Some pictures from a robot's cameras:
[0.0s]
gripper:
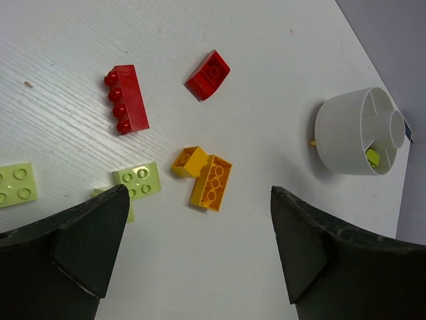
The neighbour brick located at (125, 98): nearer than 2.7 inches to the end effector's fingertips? No.
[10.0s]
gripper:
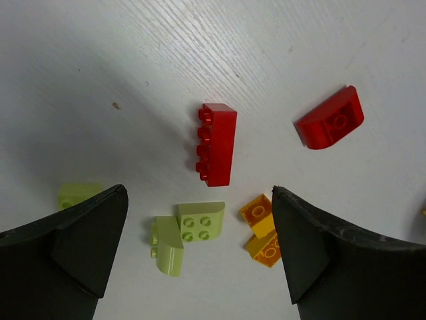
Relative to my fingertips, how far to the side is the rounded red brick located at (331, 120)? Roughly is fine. 5 inches right.
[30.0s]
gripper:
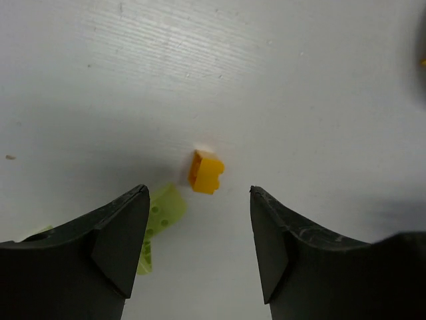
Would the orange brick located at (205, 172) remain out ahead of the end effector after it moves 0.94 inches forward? Yes.
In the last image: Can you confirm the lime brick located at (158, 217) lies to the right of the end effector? No.
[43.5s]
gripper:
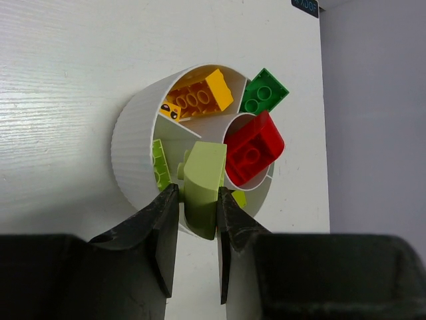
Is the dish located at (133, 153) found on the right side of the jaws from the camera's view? No.
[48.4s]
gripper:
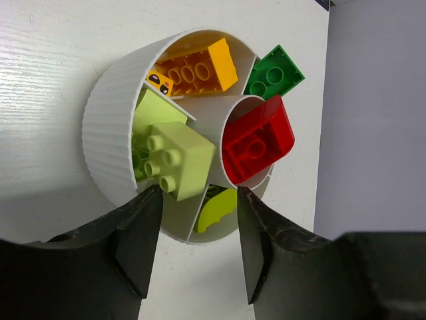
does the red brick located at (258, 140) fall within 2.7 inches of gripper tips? Yes.
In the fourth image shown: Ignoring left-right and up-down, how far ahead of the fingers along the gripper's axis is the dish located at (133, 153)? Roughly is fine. 2 inches.
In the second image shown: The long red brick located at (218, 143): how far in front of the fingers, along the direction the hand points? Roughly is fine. 2 inches.
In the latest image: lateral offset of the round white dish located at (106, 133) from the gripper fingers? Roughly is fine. 2 inches left.
